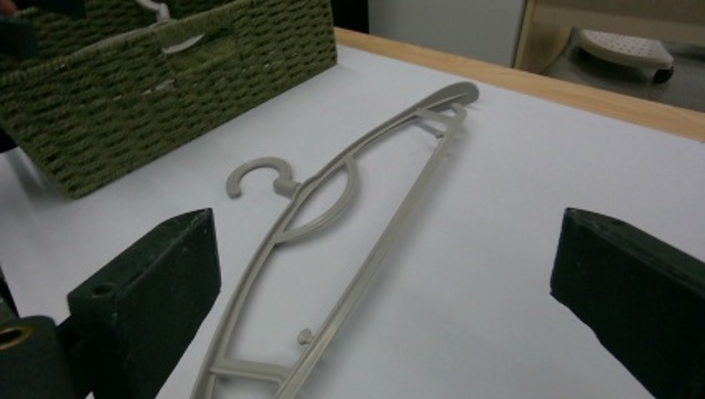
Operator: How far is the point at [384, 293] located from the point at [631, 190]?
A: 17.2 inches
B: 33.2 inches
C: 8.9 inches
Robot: C
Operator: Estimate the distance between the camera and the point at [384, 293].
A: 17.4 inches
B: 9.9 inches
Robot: B
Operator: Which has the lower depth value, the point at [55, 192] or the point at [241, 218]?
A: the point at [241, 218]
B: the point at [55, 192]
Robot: A
